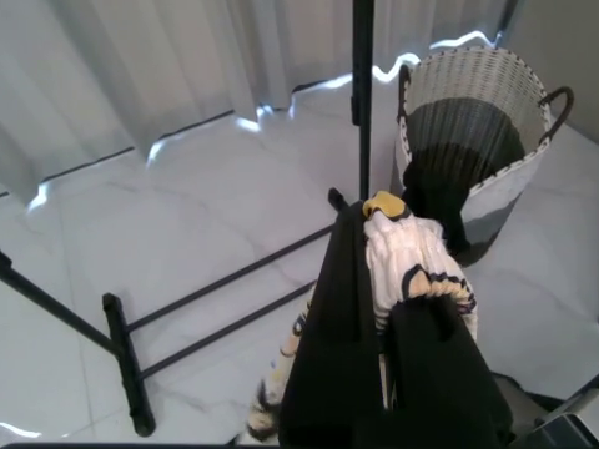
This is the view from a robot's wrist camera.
Prompt: How far does the camera sit from pixel (236, 64)?
Response: 4.6 feet

Prompt: How far does the camera sit from pixel (522, 43)?
Response: 4.8 feet

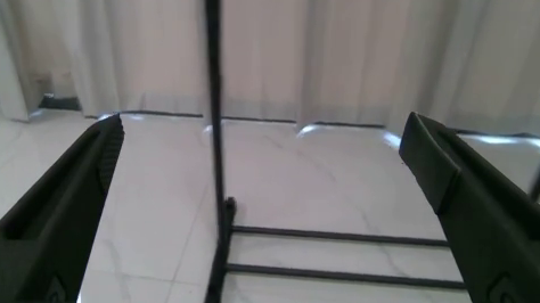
Prompt: How far does the camera sit from pixel (90, 48)?
Response: 4.8 feet

Prompt: How far does the camera sit from pixel (91, 115)?
Response: 5.3 feet

